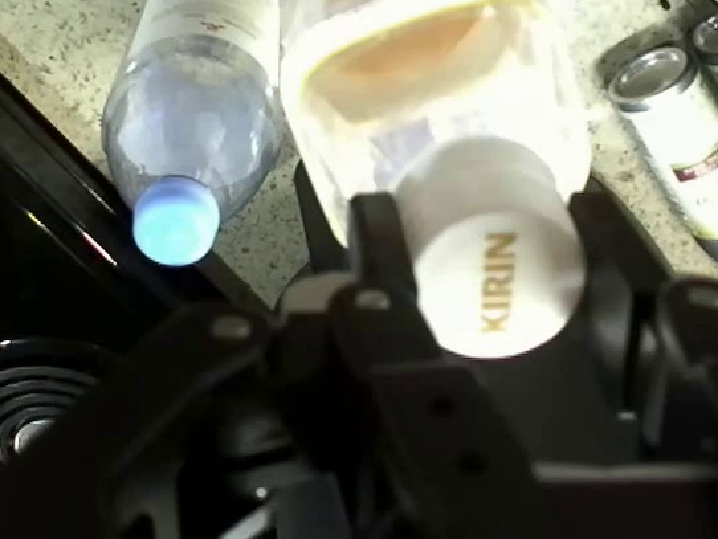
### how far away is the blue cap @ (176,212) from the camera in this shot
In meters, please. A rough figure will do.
Estimated at 0.36m.

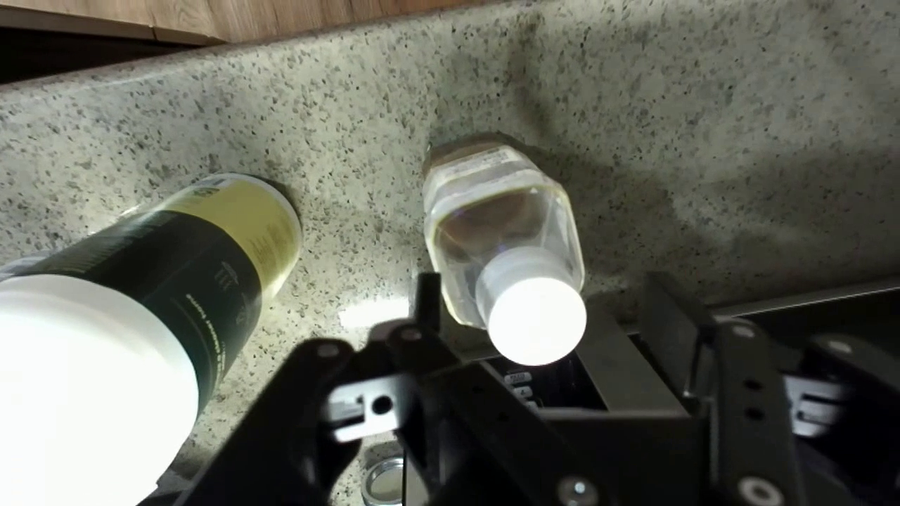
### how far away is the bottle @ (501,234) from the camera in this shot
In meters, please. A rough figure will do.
Estimated at 0.19m.

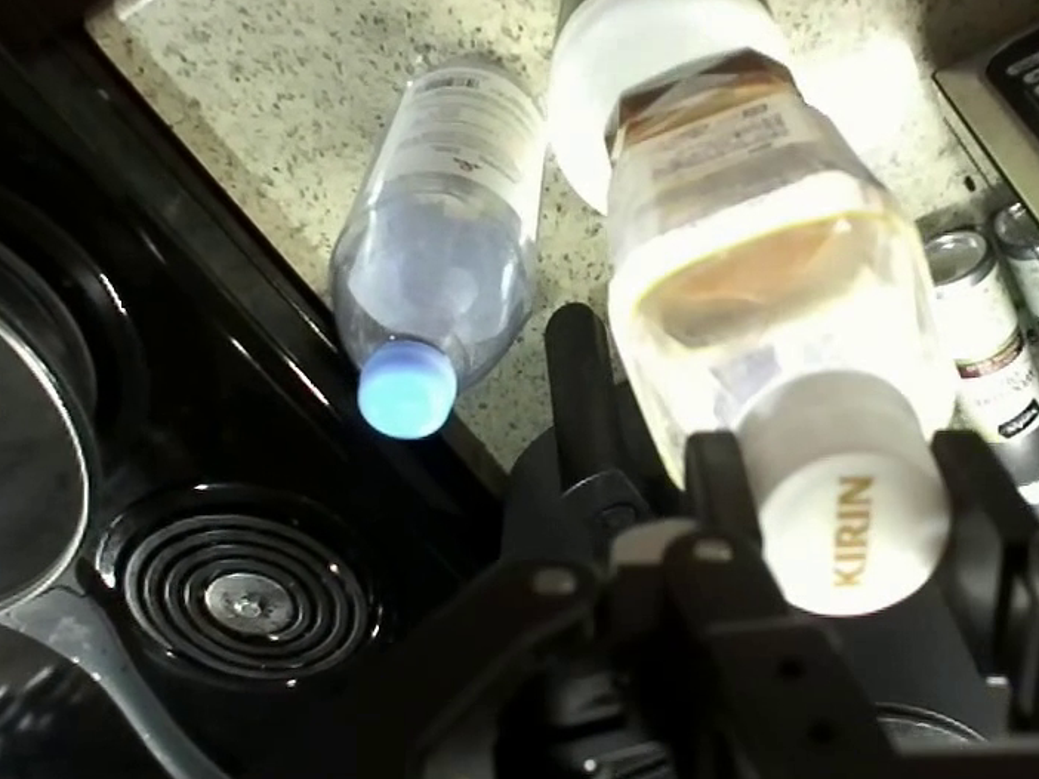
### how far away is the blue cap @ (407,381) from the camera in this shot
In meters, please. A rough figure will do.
Estimated at 0.36m.

